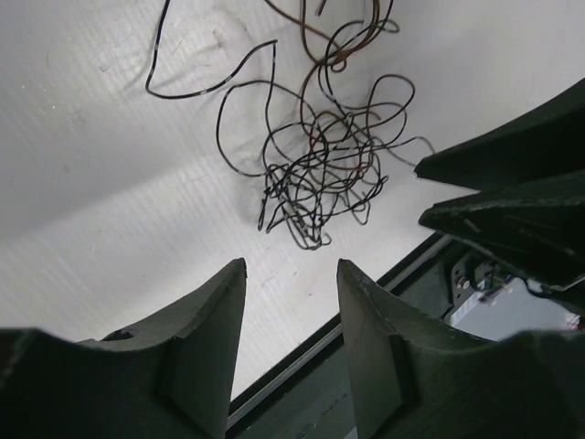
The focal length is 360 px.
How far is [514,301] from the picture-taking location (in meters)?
0.546

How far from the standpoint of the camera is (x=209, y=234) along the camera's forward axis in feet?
0.719

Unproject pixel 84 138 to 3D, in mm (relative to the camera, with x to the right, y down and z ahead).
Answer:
(-98, -40, 165)

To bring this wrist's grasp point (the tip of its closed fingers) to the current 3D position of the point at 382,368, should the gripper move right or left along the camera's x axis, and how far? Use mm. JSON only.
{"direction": "right", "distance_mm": 21}

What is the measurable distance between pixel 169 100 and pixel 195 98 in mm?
13

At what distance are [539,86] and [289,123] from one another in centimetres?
31.4

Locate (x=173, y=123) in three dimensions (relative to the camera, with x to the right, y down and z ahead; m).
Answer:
(-0.063, -0.053, 0.185)

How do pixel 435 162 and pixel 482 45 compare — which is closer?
pixel 435 162

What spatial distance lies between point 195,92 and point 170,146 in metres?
0.031

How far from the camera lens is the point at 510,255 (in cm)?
18.8

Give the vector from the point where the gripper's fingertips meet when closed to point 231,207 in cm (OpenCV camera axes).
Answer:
(-3.7, -2.8, 7.1)

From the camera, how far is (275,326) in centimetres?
27.9

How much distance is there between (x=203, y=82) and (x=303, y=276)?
15.5cm

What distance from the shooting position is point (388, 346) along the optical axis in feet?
0.240

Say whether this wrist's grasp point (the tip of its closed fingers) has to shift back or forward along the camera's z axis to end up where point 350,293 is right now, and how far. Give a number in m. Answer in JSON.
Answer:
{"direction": "back", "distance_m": 0.031}

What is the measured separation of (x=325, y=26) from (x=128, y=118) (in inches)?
5.01

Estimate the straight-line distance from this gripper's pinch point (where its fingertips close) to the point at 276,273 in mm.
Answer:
113

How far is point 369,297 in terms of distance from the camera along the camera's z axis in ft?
0.327

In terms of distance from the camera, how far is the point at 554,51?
14.47 inches

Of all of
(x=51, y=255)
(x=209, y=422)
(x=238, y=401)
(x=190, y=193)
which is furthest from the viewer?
(x=238, y=401)

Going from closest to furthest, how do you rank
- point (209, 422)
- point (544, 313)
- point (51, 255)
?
point (209, 422) < point (51, 255) < point (544, 313)

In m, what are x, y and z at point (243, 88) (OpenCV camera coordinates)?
(-0.029, -0.076, 0.199)

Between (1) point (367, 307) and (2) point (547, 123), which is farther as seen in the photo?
(2) point (547, 123)

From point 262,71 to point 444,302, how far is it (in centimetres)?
33.6

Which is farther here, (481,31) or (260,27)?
(481,31)

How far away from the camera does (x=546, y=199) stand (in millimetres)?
157

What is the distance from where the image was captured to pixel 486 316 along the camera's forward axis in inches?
19.87
